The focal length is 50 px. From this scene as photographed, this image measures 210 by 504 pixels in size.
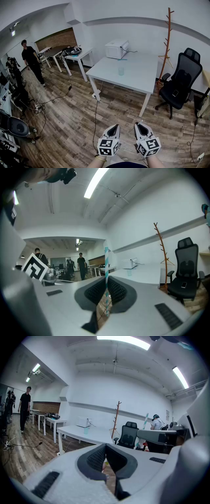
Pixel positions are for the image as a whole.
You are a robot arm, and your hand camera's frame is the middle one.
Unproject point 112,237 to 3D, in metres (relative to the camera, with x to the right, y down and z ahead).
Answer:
(0.283, -0.713, 2.352)

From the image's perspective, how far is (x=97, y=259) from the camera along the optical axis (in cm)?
444.4

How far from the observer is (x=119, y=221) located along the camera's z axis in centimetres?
190.8

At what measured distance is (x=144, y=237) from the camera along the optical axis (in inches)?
45.48

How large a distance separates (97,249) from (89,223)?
2.138m

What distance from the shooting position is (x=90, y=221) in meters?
2.229

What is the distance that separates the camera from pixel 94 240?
13.856 feet

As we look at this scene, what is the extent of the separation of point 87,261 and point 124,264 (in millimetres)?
6066

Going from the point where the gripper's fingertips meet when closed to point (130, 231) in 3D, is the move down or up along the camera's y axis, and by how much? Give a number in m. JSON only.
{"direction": "up", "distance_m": 0.734}

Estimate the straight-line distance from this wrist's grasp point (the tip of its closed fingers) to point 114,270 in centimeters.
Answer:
232.2

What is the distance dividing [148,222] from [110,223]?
1861 mm

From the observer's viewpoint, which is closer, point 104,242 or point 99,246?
point 104,242

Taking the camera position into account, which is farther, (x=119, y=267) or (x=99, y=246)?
(x=99, y=246)

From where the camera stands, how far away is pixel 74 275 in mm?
4098

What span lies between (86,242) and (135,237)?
380.3cm

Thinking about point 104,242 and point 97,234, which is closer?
point 97,234

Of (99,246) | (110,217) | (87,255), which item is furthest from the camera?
(87,255)

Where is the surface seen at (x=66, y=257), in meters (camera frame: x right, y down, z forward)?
(-5.127, 0.738, 5.293)

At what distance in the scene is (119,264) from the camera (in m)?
2.180

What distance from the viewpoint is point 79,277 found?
351.5cm

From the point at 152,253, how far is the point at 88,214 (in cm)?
301.9

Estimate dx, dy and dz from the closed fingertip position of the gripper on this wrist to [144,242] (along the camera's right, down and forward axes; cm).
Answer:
(118.5, -34.8, 116.9)

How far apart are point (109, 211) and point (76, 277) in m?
4.961

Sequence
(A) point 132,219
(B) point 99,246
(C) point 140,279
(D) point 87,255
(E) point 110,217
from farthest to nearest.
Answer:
(D) point 87,255 > (B) point 99,246 > (E) point 110,217 > (A) point 132,219 > (C) point 140,279

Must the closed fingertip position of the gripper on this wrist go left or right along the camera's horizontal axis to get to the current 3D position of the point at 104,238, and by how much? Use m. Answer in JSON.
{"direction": "left", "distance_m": 0.098}

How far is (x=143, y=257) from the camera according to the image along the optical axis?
1326 millimetres

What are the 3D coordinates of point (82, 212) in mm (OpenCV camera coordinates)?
(-1129, -1891, 1888)
